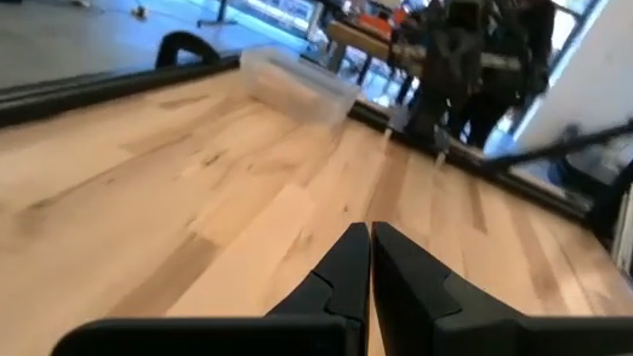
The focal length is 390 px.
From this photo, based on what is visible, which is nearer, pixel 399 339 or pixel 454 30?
pixel 399 339

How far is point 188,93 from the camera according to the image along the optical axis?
0.557 m

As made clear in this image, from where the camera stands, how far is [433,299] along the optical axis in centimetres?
6.3

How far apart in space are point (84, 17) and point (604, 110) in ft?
16.837

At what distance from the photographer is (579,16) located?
13.032ft

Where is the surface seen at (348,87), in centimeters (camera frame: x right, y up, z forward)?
(5.8, 16.3, 70.6)

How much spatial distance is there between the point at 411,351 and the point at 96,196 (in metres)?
0.317

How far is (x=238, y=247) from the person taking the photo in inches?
13.00

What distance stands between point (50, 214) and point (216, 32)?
165.72 inches

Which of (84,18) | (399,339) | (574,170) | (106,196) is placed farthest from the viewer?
(84,18)

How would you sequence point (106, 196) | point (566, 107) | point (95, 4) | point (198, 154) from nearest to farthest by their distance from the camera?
point (106, 196) < point (198, 154) < point (95, 4) < point (566, 107)

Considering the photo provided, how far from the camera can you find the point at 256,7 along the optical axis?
468.3 cm

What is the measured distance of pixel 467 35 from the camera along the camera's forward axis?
507 mm

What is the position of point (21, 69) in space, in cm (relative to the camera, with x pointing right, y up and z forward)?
(-160.5, 59.1, 217.5)

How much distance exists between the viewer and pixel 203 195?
37.3 cm

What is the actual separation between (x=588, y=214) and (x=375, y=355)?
2.036ft

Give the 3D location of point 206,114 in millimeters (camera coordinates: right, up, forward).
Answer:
(-145, 84, 525)

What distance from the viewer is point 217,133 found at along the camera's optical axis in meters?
0.490

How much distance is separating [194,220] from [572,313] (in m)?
0.423

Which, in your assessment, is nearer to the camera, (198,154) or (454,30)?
(198,154)

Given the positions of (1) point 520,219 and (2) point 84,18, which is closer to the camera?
(1) point 520,219

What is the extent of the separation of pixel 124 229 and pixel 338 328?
0.306 meters

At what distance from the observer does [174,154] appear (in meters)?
0.414
